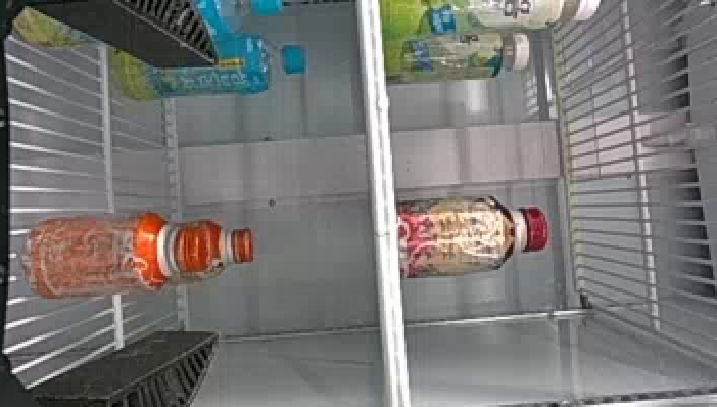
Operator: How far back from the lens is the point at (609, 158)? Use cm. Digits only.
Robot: 60
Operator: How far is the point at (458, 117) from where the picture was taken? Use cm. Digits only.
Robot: 66
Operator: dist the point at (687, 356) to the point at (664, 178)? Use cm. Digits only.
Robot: 31
